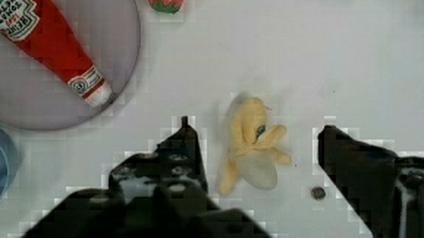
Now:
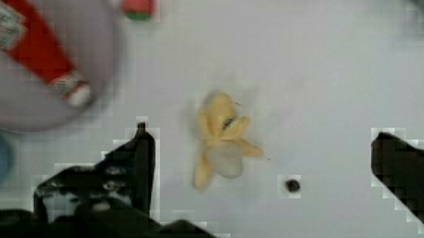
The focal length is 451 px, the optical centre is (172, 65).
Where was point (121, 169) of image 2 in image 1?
on the gripper
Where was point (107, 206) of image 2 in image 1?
on the gripper
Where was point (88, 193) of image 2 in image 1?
on the gripper
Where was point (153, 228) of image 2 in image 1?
on the gripper
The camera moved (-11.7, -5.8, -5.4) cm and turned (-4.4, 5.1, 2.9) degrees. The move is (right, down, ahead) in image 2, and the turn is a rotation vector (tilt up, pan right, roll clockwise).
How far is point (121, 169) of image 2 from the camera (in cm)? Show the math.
Match in image 1: it moves with the camera, so can't triangulate
Depth by eye ~ 12.3 cm
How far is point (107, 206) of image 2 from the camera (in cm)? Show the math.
Match in image 1: it moves with the camera, so can't triangulate
Depth by eye ~ 10.1 cm
